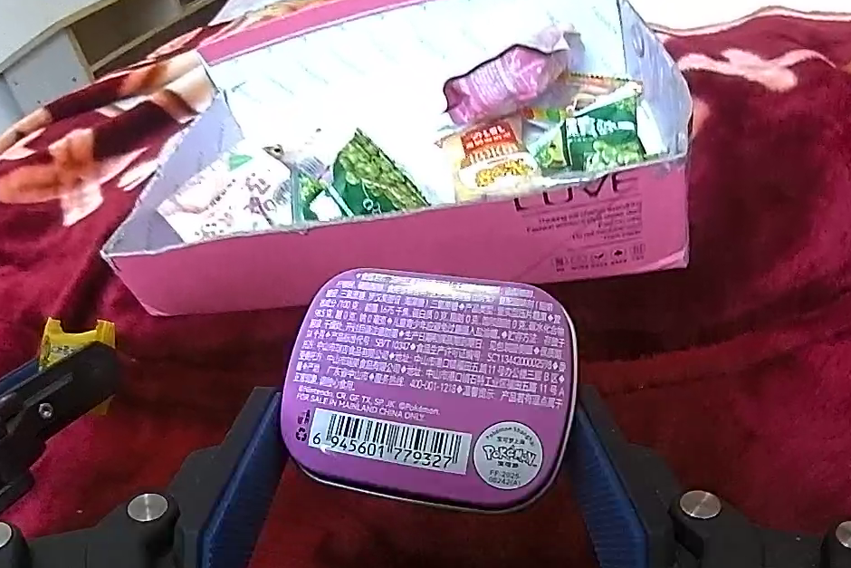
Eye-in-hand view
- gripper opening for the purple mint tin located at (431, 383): 57 mm.
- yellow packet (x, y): (68, 346)
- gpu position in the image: Gpu not visible.
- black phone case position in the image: No black phone case visible.
